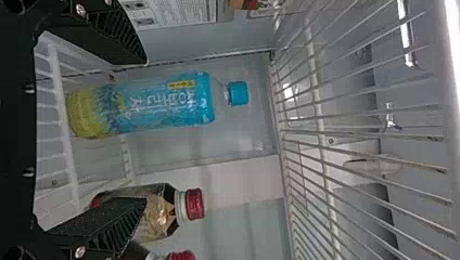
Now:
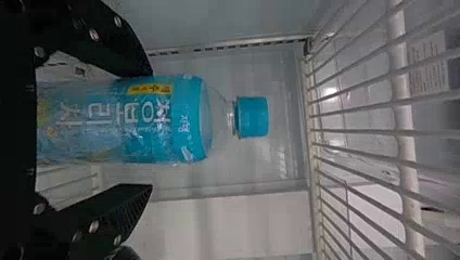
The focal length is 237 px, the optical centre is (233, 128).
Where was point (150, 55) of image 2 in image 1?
[162, 64]
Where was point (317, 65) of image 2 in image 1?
[279, 67]
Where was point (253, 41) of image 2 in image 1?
[234, 53]
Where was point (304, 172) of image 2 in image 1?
[275, 143]
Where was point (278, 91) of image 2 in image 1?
[253, 86]
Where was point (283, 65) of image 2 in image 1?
[256, 68]
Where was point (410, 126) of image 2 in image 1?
[318, 98]
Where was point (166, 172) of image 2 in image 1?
[176, 149]
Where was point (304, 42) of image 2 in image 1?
[269, 53]
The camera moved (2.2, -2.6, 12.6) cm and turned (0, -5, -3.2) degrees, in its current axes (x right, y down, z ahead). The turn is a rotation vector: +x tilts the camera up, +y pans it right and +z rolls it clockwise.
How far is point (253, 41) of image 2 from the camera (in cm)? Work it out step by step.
In image 1: (234, 53)
Lens distortion: small
Without the rotation = (234, 53) rotated by (0, 5, 3.2) degrees = (259, 53)
Shift in y = 53 − 41 = 12 px
Pixels from centre = 53 − 128 = -75 px
Depth = (focal length × move down − pixels from centre × move ahead) ÷ shift = (237 × (-2.6) − (-75) × 12.6) ÷ 12 = (-616.2 − (-945)) ÷ 12 = 328.8 ÷ 12 = 27.4 cm
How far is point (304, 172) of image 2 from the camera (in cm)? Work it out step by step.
In image 1: (275, 143)
Lens distortion: small
Without the rotation = (275, 143) rotated by (0, 5, 3.2) degrees = (296, 146)
Shift in y = 146 − 172 = -26 px
Pixels from centre = 146 − 128 = 18 px
Depth = (focal length × move down − pixels from centre × move ahead) ÷ shift = (237 × (-2.6) − 18 × 12.6) ÷ (-26) = (-616.2 − 226.8) ÷ (-26) = -843 ÷ (-26) = 32.4 cm
